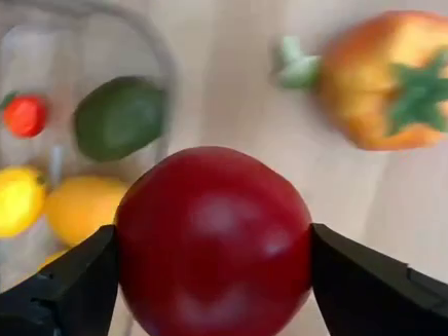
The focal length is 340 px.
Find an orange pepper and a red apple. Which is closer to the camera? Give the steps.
Orange pepper: pixel (396, 79), depth ≈ 17.3 cm
Red apple: pixel (214, 247), depth ≈ 8.6 cm
Compare the depths: 8.6 < 17.3
Answer: red apple
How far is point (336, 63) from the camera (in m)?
0.192
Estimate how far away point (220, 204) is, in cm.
8.8
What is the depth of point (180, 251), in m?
0.087
